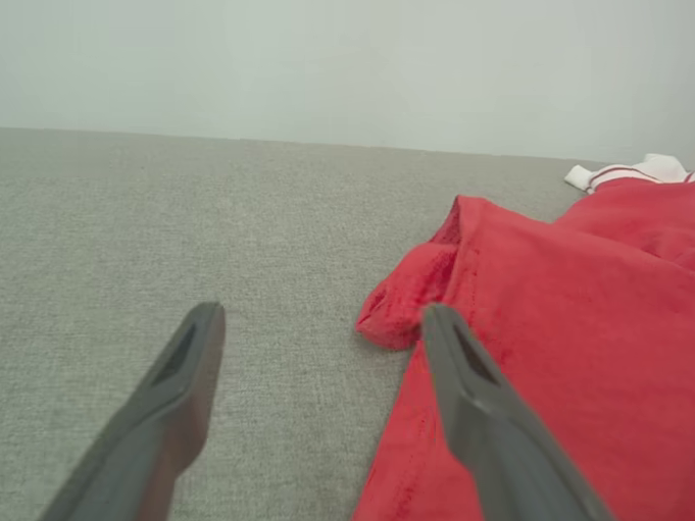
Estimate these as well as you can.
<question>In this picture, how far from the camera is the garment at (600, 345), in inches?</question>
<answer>Approximately 8.3 inches.</answer>
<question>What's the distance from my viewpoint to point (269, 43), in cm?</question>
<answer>Close to 55.8 centimetres.</answer>
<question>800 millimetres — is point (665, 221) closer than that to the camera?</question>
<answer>Yes</answer>
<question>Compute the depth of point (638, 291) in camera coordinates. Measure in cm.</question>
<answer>The depth is 22.3 centimetres.</answer>
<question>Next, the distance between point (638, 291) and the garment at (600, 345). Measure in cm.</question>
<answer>3.4 centimetres or so.</answer>
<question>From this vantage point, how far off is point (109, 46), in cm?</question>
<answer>It's roughly 52.0 centimetres from the lens.</answer>
